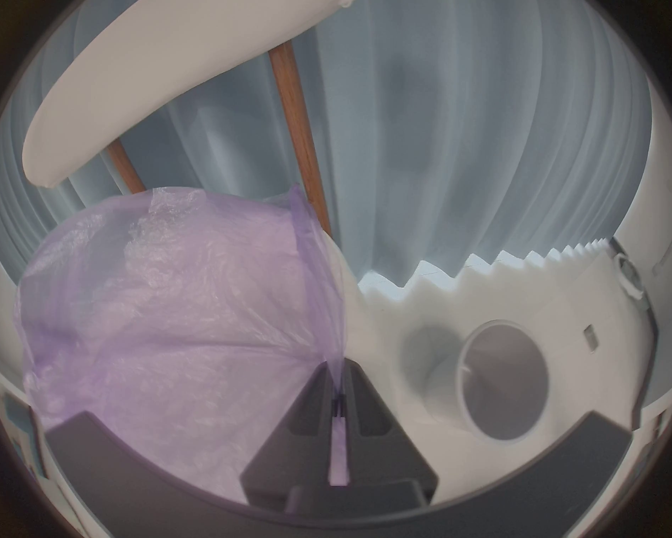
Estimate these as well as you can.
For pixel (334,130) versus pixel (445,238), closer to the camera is pixel (334,130).
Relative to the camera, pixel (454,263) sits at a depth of 61.0 centimetres.
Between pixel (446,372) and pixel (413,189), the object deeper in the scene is pixel (413,189).
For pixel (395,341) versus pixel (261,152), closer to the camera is pixel (261,152).
